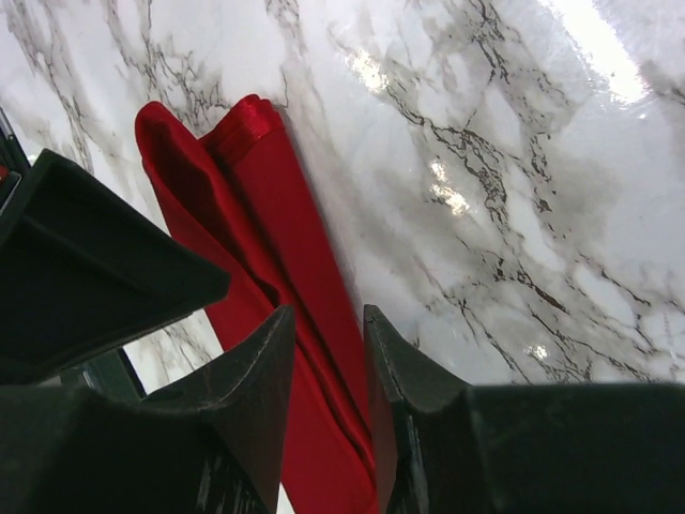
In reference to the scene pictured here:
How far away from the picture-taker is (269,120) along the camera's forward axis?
18.3cm

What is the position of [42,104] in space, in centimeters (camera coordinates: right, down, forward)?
(-23.2, -11.8, 31.8)

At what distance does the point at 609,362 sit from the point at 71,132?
355 millimetres

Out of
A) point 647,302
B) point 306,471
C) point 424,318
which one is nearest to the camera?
point 647,302

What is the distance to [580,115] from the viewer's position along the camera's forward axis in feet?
0.421

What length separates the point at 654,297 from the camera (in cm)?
12.8

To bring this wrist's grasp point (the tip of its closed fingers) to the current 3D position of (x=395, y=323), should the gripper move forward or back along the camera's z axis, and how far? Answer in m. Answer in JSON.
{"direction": "forward", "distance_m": 0.035}

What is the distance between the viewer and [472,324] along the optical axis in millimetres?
164

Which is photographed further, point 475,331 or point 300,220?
point 300,220

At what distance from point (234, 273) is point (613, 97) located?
16.0 centimetres

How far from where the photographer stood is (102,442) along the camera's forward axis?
38mm

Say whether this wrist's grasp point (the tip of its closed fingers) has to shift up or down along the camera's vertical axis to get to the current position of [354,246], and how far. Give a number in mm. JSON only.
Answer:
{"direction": "up", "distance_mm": 25}

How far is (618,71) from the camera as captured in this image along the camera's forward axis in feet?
0.396

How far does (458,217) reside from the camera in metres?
0.157

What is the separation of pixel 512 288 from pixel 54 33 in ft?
1.101

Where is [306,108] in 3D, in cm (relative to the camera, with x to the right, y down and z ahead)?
(-1.7, -6.6, 18.4)

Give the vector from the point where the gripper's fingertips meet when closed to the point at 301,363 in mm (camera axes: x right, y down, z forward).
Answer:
(-14, 29, 47)

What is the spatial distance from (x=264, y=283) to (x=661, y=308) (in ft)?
0.494

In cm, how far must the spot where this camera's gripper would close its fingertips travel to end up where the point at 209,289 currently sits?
5.2

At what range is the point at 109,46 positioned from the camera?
0.253 meters

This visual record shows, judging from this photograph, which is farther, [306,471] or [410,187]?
[306,471]

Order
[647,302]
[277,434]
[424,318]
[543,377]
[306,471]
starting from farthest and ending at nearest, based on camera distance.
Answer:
1. [306,471]
2. [424,318]
3. [543,377]
4. [647,302]
5. [277,434]

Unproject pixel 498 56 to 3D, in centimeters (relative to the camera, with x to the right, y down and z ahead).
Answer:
(5.0, -6.7, 13.7)

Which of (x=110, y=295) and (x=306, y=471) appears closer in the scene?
(x=110, y=295)

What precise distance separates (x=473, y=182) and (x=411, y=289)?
51 millimetres

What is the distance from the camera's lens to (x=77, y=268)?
133 millimetres
